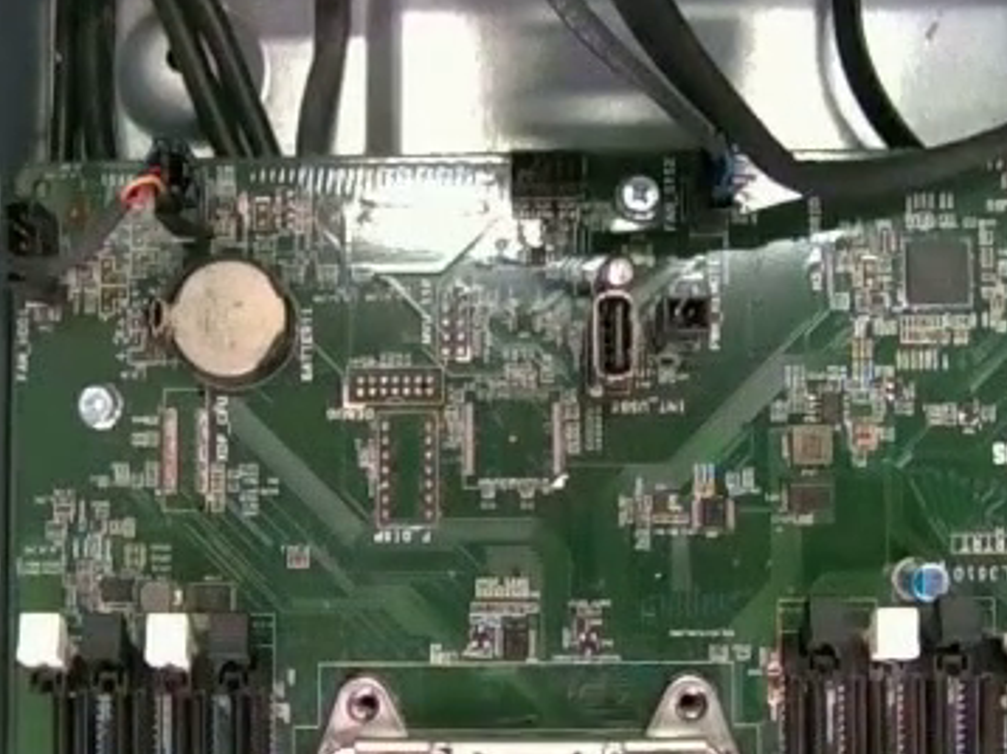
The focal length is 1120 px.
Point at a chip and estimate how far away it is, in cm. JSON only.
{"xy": [935, 263], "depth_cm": 19.3}
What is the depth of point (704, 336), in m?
0.193
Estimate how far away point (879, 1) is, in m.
0.208
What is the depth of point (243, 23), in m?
0.215
